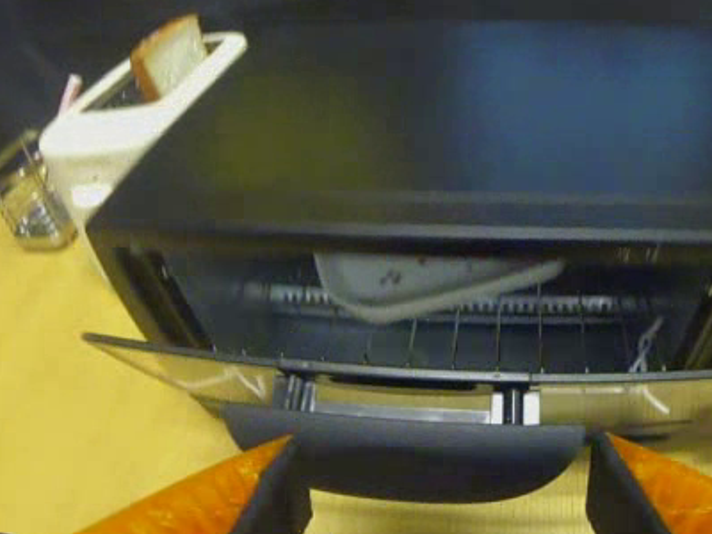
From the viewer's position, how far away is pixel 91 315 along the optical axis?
0.460 m

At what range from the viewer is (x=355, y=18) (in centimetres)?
60.6

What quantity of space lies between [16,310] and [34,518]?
264 millimetres

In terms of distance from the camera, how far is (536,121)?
235 mm

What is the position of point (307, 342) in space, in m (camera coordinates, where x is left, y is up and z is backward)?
(0.030, -0.052, -0.342)

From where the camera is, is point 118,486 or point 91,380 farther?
point 91,380

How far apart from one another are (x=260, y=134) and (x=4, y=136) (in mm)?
689

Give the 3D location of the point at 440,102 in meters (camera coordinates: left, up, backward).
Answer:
(-0.039, 0.090, -0.262)

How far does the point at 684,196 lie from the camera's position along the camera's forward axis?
18.2cm

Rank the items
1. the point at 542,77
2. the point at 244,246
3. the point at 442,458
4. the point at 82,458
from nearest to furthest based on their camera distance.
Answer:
the point at 442,458 < the point at 244,246 < the point at 542,77 < the point at 82,458

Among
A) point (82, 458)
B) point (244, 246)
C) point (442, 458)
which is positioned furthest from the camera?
point (82, 458)

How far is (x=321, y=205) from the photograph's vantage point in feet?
0.680

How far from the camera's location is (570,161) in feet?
0.685

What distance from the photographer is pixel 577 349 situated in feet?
0.989

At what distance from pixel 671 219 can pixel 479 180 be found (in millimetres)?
72

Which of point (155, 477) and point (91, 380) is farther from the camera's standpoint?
point (91, 380)

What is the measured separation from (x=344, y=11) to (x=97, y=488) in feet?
1.945

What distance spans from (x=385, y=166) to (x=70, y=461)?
12.33 inches

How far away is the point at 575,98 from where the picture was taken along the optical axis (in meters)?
0.249

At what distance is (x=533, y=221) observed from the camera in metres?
0.184

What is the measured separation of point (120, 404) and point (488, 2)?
0.587 meters

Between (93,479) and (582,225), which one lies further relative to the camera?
(93,479)

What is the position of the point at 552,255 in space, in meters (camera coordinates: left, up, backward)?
(-0.063, 0.004, -0.178)
